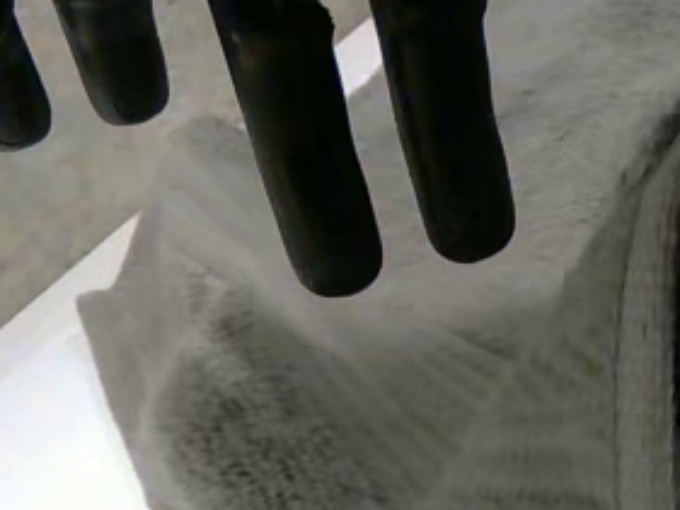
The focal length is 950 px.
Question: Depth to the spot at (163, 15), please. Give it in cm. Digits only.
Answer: 65.1

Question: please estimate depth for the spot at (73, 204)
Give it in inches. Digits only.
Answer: 25.2

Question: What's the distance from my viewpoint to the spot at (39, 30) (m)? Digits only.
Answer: 0.623

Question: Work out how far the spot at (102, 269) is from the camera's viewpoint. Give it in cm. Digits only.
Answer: 58.7

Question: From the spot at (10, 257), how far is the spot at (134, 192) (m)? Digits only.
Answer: 0.089

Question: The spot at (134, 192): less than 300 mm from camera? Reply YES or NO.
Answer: NO

